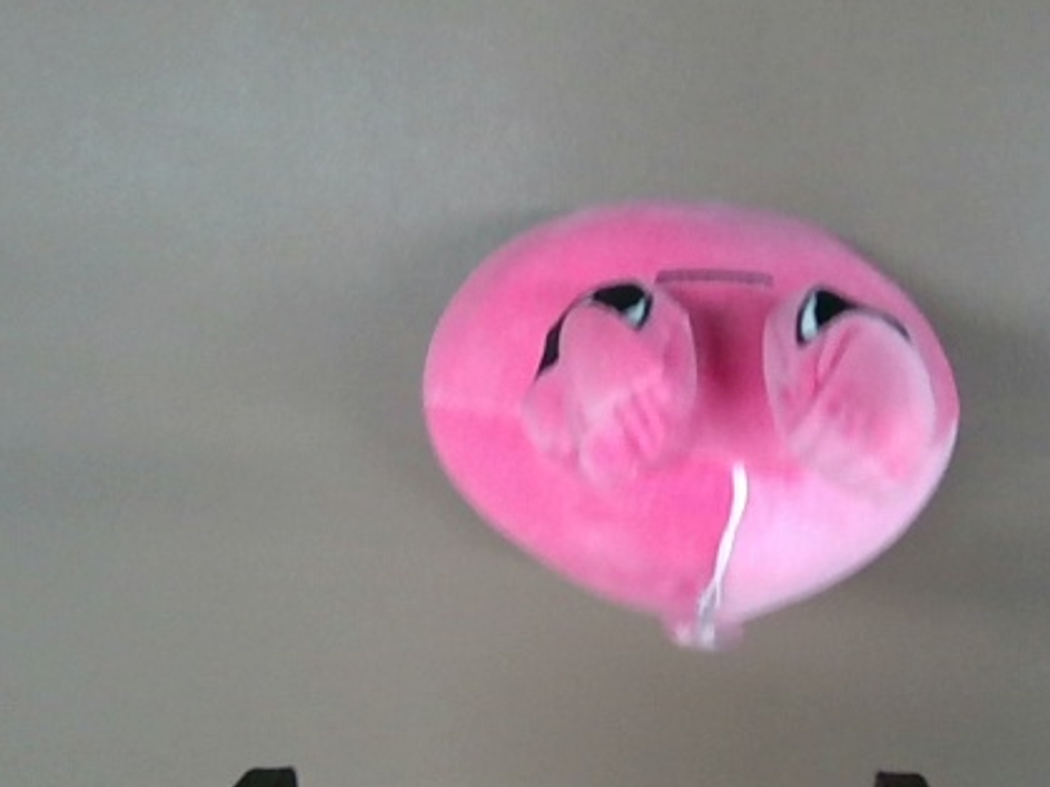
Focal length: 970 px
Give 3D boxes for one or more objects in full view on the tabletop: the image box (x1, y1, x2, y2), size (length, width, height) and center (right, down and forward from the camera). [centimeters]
1. pink plush toy: [424, 203, 957, 649], [14.8, 13.9, 18.4], [4.9, 0.3, 33.0] cm

